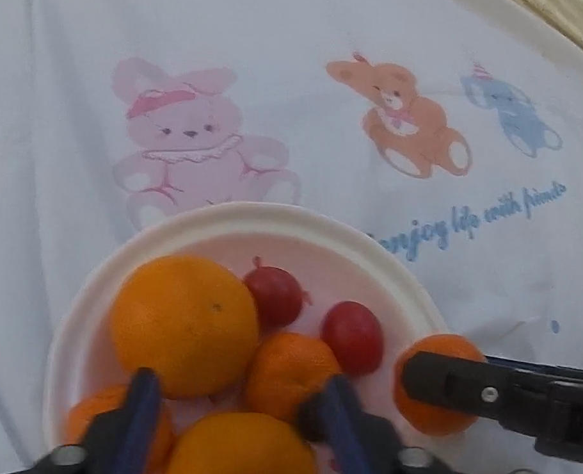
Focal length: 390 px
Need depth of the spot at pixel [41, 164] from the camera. 20.0 centimetres.
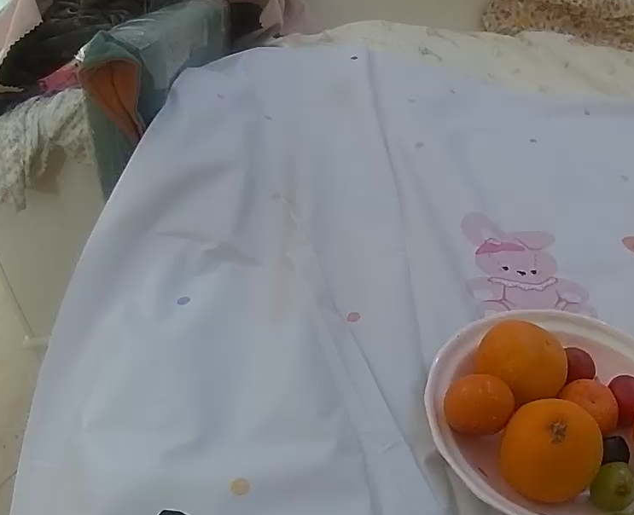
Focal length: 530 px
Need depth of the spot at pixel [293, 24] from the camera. 130.2 centimetres.
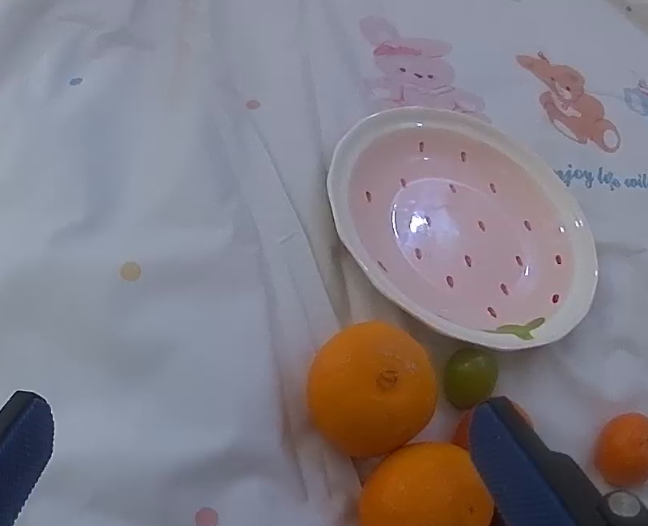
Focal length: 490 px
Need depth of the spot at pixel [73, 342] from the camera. 21.0 centimetres.
